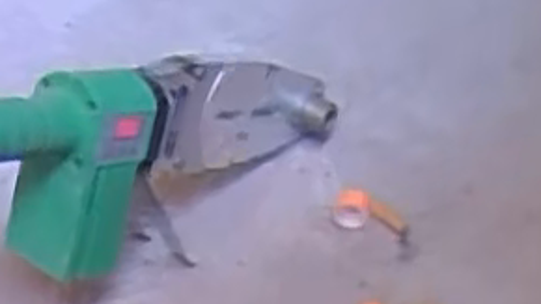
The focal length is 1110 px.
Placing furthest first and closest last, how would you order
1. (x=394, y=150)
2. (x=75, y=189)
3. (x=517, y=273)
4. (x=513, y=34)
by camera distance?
(x=513, y=34) > (x=394, y=150) > (x=517, y=273) > (x=75, y=189)

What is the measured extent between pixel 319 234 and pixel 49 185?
8.02 inches

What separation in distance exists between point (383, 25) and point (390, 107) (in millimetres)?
79

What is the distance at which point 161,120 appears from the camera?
0.69m

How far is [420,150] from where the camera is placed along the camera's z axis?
822 mm

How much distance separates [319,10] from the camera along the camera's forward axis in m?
0.96

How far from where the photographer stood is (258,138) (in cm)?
79.8

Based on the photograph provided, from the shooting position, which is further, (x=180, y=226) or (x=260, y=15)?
(x=260, y=15)

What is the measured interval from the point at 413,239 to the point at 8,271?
0.28m

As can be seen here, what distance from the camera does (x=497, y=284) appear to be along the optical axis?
70.9 cm

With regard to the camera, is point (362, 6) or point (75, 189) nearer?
point (75, 189)

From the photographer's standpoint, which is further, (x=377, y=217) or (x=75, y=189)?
(x=377, y=217)

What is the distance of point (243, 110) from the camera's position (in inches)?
30.01

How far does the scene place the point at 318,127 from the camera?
2.789 feet

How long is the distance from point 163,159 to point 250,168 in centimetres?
12.7

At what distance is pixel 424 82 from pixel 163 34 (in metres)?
0.23

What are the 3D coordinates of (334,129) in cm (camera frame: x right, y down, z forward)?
(5.0, -1.7, 86.2)

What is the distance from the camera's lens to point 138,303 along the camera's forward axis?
2.409 feet

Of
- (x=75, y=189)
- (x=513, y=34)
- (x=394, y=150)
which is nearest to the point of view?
(x=75, y=189)

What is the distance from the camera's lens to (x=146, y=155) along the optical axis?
66.6 cm

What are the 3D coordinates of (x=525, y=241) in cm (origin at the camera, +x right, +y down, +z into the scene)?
(17.1, 6.0, 74.5)

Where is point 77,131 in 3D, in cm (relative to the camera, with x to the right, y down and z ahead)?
(-10.7, -1.1, 61.7)

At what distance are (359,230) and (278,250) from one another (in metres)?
0.06
